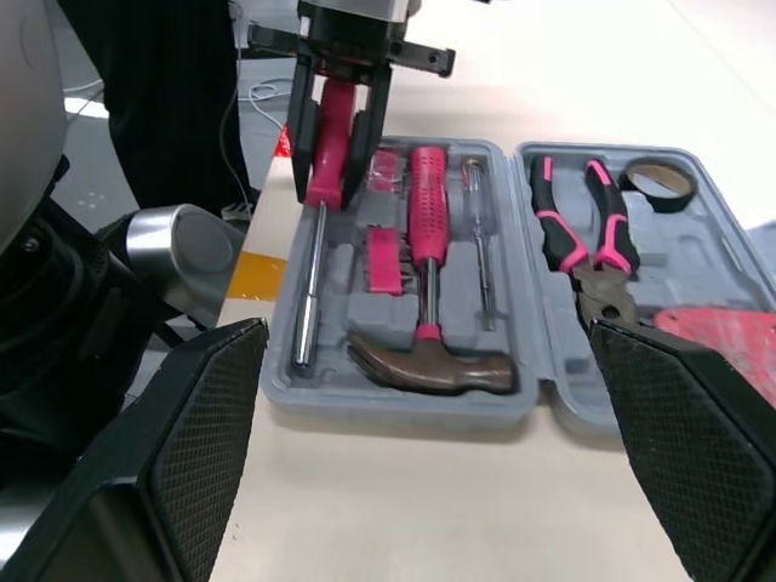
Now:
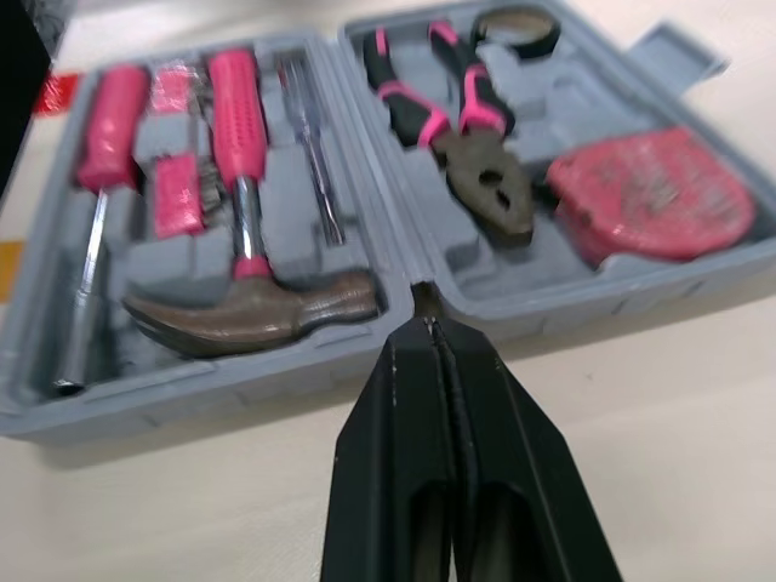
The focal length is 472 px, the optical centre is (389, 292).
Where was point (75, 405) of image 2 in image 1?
[315, 394]
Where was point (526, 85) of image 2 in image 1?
[656, 237]
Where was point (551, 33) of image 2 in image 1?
[688, 192]
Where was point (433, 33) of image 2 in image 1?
[590, 168]
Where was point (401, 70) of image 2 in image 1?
[559, 198]
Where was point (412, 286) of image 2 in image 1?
[539, 380]
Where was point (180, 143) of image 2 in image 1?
[388, 219]
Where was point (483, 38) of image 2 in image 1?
[629, 183]
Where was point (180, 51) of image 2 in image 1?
[392, 138]
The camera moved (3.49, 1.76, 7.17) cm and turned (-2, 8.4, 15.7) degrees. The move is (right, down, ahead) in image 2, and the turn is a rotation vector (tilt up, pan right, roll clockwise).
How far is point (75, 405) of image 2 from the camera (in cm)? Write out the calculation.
Match in image 1: (315, 394)
Lens distortion: small
With the camera's turn undone = (315, 394) rotated by (2, -8.4, -15.7) degrees = (273, 406)
Disparity in x = 273 - 75 = 198 px
Pixels from centre = 273 - 389 = -116 px
Depth = (focal length · move right - pixels from centre · move ahead) / disparity = (472 · 3.49 - (-116) · 7.17) / 198 = (1647.28 - (-831.72)) / 198 = 2479 / 198 = 12.5 cm
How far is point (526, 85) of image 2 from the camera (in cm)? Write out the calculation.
Match in image 1: (656, 237)
Lens distortion: small
With the camera's turn undone = (656, 237) rotated by (2, -8.4, -15.7) degrees = (548, 167)
Disparity in y = 167 - 85 = 82 px
Pixels from centre = 167 - 292 = -125 px
Depth = (focal length · move down - pixels from centre · move ahead) / disparity = (472 · 1.76 - (-125) · 7.17) / 82 = (830.72 - (-896.25)) / 82 = 1726.97 / 82 = 21.1 cm
